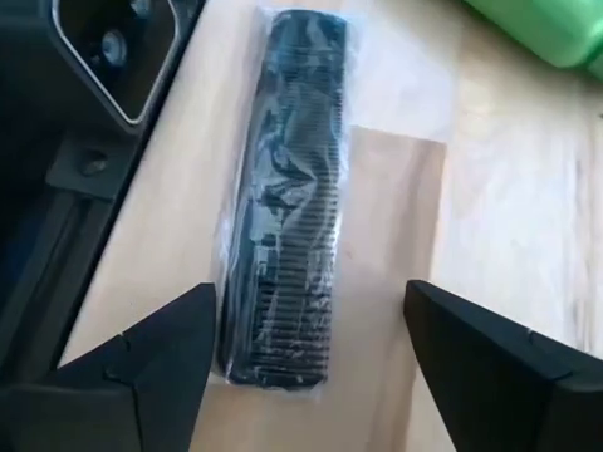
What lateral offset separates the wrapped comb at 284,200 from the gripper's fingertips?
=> left by 9 mm
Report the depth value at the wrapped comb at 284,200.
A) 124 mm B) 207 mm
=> A
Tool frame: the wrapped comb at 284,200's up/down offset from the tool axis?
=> up by 20 mm
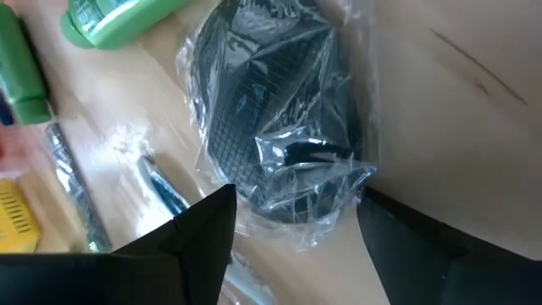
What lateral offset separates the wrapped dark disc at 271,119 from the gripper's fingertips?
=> left by 11 mm
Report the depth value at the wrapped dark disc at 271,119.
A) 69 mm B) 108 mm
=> B
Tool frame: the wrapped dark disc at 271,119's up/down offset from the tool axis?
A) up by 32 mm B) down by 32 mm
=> A
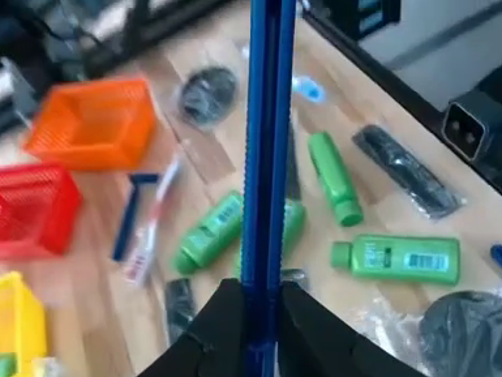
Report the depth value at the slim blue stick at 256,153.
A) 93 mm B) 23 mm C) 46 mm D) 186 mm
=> A
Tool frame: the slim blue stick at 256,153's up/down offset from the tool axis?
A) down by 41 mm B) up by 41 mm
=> B
